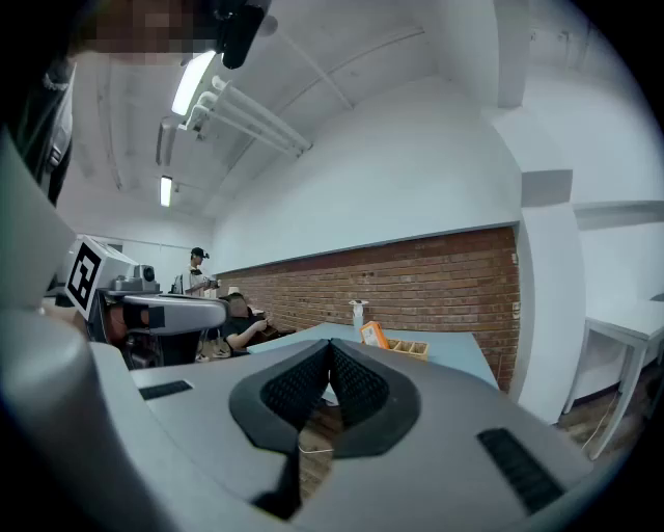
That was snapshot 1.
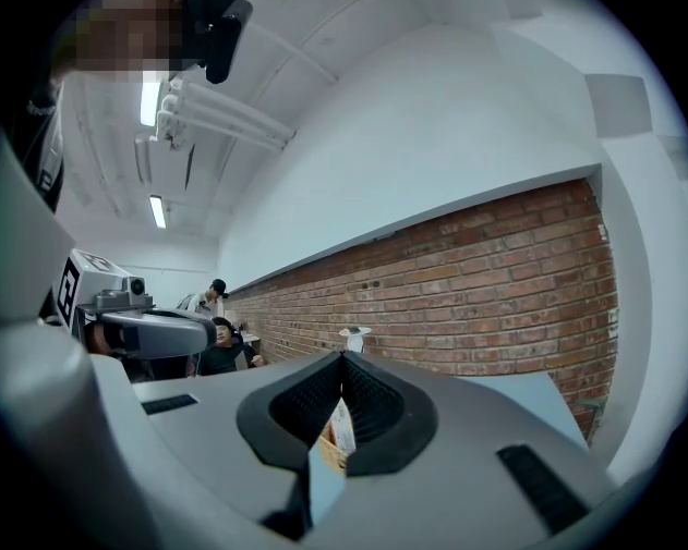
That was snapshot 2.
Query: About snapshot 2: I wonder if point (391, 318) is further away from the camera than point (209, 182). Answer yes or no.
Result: no
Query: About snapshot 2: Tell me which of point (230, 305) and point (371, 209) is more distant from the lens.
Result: Point (230, 305), I'd say.
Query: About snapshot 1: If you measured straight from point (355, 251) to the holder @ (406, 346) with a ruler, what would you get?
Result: About 2.9 feet apart.
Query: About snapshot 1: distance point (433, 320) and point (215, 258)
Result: Best guess: 15.5 feet.
